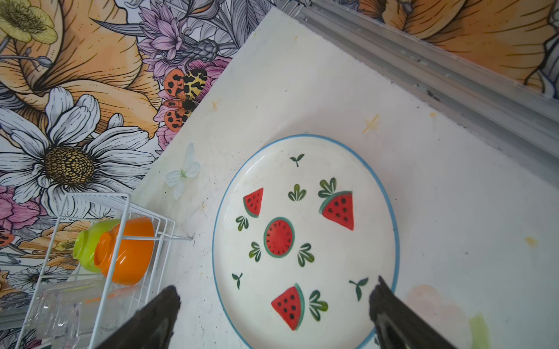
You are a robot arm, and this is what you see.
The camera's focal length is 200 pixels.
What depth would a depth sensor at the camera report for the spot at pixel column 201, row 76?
Seen from the camera, the spot at pixel column 201, row 76 lies at a depth of 0.422 metres.
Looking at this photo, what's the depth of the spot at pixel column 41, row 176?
The range from the camera to the spot at pixel column 41, row 176 is 0.410 metres.
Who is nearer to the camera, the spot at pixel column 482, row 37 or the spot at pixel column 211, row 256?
Of the spot at pixel column 482, row 37 and the spot at pixel column 211, row 256, nearest the camera position is the spot at pixel column 482, row 37.
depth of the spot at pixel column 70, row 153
The distance between the lens and the spot at pixel column 70, row 153 is 0.405 metres.
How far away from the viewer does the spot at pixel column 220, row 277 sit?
Relative to the camera, the spot at pixel column 220, row 277 sits at a depth of 0.238 metres.
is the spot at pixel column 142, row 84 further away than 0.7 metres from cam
no
